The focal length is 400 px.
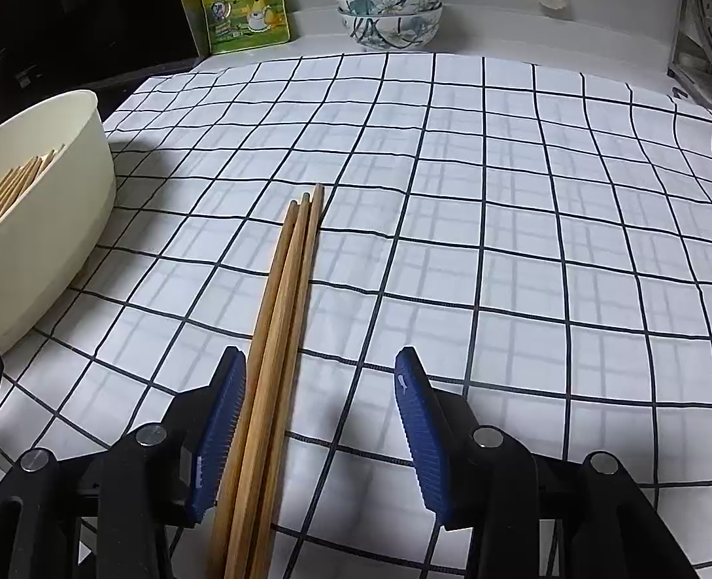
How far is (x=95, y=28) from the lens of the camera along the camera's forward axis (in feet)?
1.449

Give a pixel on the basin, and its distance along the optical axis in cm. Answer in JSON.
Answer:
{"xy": [69, 214], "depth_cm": 19.7}

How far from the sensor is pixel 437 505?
0.073 meters

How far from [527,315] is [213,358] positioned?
0.152 meters

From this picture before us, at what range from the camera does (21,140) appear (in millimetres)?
292

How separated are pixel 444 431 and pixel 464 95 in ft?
1.031

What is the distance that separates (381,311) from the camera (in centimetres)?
19.2

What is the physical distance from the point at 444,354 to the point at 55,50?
2.603 ft

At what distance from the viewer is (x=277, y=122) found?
0.320 meters

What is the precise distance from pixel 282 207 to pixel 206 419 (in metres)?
0.185

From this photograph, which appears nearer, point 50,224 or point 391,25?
point 50,224

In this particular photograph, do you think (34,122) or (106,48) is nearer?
(34,122)

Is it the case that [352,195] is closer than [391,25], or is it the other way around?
[352,195]

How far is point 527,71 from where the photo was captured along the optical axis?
0.300 m

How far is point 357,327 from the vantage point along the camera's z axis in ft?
0.617

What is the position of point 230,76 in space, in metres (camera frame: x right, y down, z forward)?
(-0.136, -0.236, 0.384)

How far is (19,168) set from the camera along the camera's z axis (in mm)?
307

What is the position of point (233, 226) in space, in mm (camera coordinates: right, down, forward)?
(-76, -39, 239)
